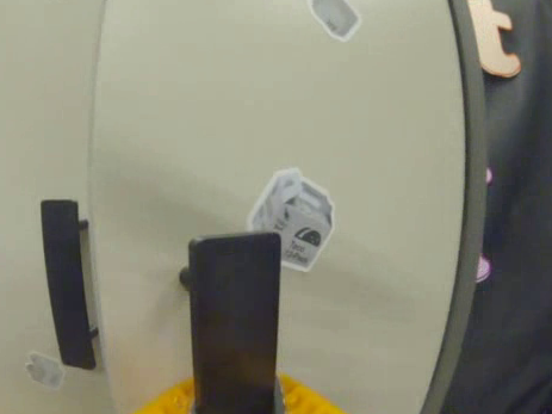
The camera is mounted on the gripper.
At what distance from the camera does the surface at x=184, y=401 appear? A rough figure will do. It's roughly 11cm from the lens.
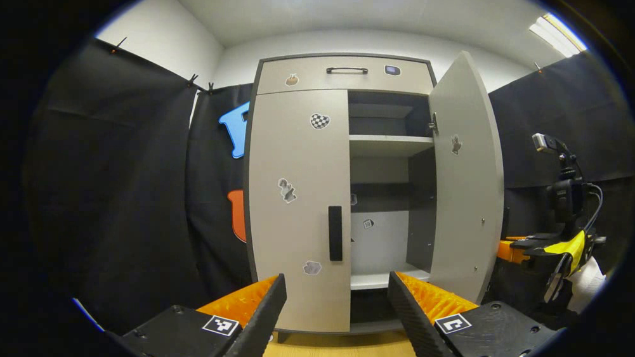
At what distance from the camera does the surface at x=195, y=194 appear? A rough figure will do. It's roughly 89cm from the lens.
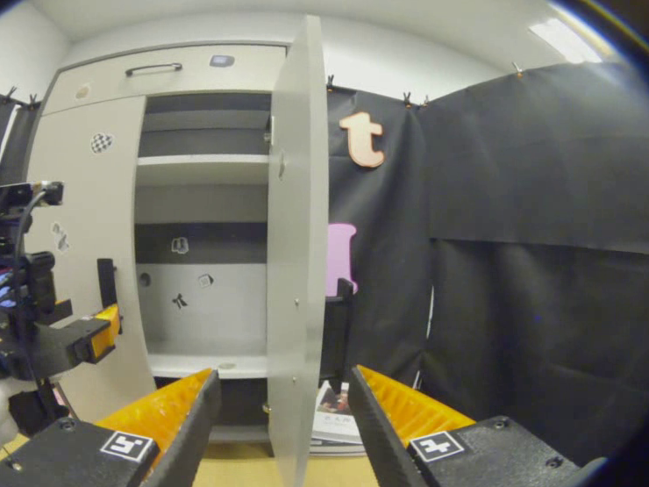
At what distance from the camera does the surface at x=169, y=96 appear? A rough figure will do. It's roughly 40cm from the lens.
